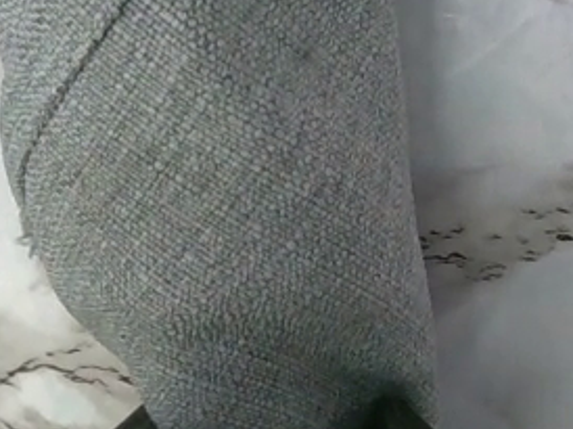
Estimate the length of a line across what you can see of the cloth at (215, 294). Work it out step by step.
True size ~ 5.4 cm
Opposite edges: (79, 319), (419, 258)
Apparent size = sqrt((419 - 79)**2 + (319 - 258)**2) = 345 px
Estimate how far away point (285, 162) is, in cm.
11.2
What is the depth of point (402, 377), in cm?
13.3
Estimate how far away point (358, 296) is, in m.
0.123
